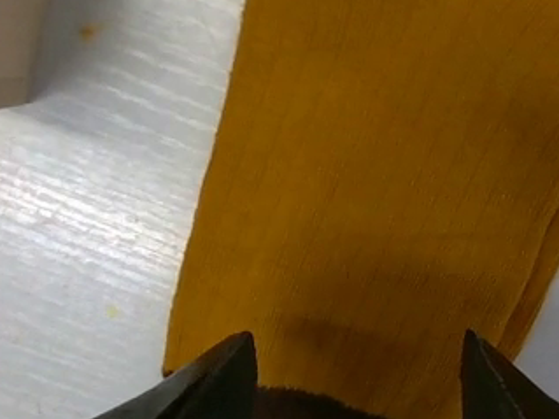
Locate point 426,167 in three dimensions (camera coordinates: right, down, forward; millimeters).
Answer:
(33, -9, 153)

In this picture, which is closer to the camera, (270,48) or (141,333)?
(270,48)

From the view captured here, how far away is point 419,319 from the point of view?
16.0cm

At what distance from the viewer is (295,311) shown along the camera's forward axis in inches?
6.48

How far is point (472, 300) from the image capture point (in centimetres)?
15.8

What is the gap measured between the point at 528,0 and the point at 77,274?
0.402ft

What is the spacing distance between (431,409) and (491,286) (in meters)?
0.04

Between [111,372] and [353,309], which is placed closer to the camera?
[353,309]

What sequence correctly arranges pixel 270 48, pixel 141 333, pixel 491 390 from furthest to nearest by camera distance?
pixel 141 333, pixel 270 48, pixel 491 390

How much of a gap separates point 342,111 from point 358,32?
0.02 metres

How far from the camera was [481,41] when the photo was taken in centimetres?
14.4

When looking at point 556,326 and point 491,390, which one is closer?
point 491,390

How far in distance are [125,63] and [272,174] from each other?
0.04 meters

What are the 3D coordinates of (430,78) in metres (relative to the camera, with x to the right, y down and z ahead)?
(0.033, -0.028, 0.149)

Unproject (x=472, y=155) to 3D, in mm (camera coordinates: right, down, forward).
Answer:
(43, -12, 151)

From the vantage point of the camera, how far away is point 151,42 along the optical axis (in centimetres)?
16.2

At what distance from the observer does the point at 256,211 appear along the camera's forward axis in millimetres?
163

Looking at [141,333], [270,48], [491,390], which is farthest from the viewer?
[141,333]

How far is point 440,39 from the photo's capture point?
0.15m

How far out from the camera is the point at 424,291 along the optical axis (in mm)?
158

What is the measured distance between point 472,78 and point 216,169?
0.200ft

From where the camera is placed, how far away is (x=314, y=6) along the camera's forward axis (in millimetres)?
150

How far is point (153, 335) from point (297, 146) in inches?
2.43
